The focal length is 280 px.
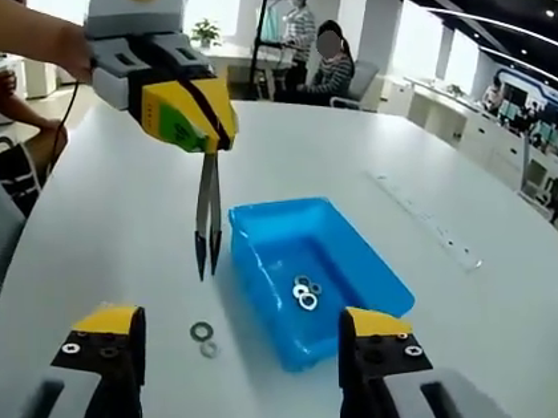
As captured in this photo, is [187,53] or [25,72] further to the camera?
[25,72]

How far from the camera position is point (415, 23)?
392.7 centimetres

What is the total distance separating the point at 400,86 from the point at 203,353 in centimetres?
335.4

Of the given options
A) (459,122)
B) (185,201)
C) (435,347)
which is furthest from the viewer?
(459,122)

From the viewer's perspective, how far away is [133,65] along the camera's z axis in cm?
13.3

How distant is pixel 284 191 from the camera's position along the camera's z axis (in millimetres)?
426

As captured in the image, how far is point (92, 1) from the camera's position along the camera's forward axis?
0.382 ft

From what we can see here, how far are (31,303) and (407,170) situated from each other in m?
0.695

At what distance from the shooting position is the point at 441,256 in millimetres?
360

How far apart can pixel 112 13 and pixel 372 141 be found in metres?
0.696

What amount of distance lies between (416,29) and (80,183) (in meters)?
5.718

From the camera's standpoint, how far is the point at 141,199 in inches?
13.38

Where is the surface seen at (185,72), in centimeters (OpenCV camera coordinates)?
(-5.5, -8.2, 14.7)

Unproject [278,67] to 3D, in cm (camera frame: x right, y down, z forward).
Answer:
(1.8, -117.2, 212.0)

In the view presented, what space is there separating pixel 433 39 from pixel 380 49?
1.851 meters

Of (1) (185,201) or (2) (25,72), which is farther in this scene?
(2) (25,72)

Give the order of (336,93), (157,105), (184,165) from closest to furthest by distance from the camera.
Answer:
(157,105), (184,165), (336,93)

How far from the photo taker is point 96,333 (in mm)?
75

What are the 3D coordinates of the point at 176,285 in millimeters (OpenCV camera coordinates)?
(-96, 75, 249)

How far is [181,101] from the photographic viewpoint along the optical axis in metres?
0.122

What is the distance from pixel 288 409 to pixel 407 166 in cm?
58.9

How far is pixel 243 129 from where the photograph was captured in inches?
24.01

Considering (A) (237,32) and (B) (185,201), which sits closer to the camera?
(B) (185,201)
